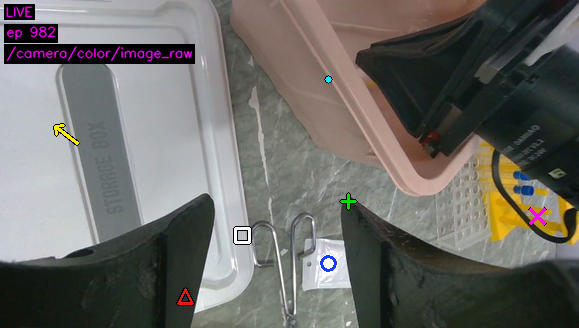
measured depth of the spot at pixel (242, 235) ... 0.286 metres
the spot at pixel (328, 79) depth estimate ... 0.185 metres
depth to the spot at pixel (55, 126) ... 0.213 metres
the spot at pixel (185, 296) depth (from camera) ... 0.109 metres
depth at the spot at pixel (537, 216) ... 0.461 metres
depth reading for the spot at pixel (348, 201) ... 0.135 metres
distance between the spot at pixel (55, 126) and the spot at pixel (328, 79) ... 0.199 metres
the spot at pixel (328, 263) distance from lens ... 0.341 metres
